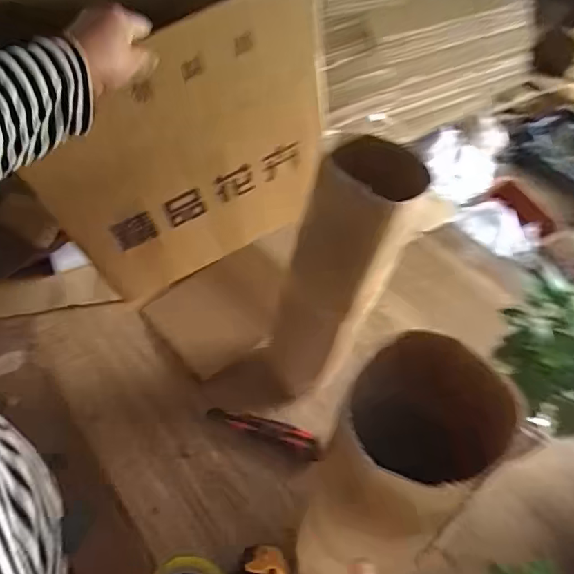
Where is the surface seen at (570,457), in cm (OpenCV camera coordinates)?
(42.7, 25.8, 82.1)

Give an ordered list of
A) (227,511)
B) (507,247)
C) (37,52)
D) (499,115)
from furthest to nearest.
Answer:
1. (499,115)
2. (507,247)
3. (227,511)
4. (37,52)

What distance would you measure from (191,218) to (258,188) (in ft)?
0.36

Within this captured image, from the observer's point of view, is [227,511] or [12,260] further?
[12,260]

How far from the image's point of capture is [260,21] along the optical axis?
522mm

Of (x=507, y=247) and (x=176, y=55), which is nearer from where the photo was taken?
(x=176, y=55)

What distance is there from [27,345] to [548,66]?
1766 mm

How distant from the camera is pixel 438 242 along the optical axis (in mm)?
1056

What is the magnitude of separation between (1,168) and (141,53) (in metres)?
0.18

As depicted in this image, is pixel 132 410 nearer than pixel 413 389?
No

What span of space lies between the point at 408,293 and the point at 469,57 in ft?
2.74

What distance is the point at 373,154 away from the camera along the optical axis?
0.63 meters

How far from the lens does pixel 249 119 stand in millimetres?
635

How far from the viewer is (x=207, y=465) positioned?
0.76 metres

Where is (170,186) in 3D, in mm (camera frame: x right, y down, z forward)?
(-155, -134, 670)

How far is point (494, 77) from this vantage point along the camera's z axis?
151.8 cm

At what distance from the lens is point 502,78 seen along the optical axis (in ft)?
5.04

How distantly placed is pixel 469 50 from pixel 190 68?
1.17 metres

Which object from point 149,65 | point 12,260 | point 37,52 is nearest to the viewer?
point 37,52

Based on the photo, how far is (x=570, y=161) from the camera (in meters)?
2.08

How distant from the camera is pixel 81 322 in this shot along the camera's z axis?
0.87 m

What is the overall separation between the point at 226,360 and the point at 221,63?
0.48 m

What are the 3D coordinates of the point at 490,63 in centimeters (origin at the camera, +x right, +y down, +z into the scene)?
(58.1, -64.2, 149.7)
